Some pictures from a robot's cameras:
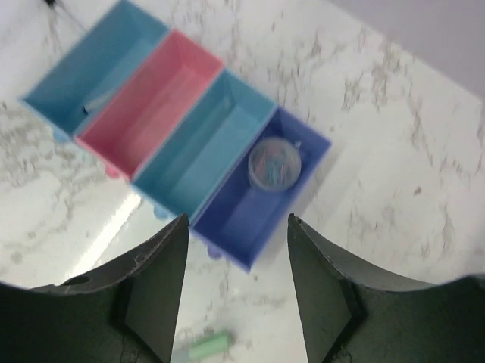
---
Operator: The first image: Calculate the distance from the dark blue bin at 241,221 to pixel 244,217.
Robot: I'd say 0.006 m.
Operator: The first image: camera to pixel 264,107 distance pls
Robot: Roughly 0.349 m from the viewpoint.
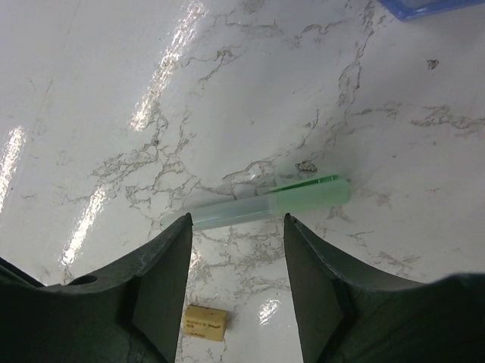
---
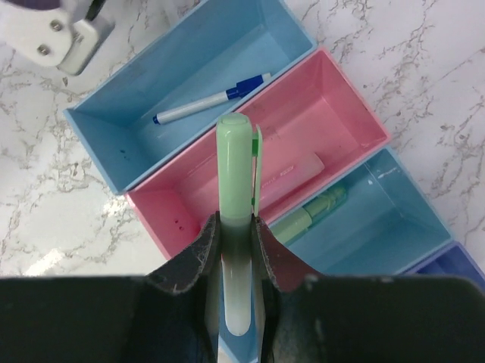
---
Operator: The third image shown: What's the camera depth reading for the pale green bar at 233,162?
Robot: Somewhere near 0.117 m.
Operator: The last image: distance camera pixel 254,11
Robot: Roughly 0.238 m from the viewpoint.
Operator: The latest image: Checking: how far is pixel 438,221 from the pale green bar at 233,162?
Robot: Estimated: 0.148 m.
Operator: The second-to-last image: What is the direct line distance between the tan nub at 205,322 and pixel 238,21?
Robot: About 0.208 m apart.
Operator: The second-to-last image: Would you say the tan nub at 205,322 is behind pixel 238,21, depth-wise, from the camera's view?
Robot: yes
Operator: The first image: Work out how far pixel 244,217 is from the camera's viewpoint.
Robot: Close to 0.372 m.
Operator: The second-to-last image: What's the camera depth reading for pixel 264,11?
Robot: Its depth is about 0.151 m.
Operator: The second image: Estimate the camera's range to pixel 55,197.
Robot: Approximately 0.221 m.
